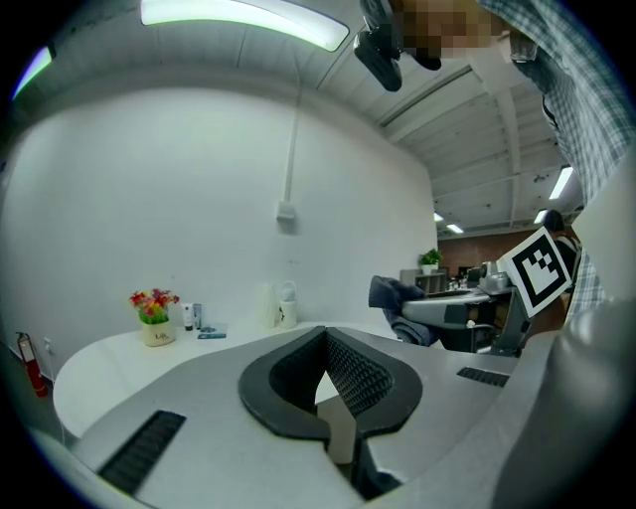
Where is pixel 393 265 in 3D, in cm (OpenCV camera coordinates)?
(60.2, 10.5, 117.0)

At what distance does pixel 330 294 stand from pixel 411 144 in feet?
6.740

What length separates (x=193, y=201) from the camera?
1.873 feet

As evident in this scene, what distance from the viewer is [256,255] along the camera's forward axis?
70.7 centimetres

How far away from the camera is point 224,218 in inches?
25.23

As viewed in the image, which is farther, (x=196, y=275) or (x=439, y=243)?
(x=439, y=243)

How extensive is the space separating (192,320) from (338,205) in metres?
1.000

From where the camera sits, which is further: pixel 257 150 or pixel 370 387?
pixel 257 150

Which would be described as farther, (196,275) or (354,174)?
(354,174)

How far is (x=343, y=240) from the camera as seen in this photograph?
0.948 m

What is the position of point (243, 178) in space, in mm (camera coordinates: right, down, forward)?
(-398, -390, 686)

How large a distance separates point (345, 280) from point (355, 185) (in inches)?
26.98

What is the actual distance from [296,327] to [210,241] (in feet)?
1.909

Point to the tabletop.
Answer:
(120, 364)

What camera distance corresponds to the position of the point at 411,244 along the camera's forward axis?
1.334m

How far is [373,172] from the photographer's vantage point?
1134 millimetres

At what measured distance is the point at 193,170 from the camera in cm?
56.3

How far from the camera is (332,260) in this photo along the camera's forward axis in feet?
2.962
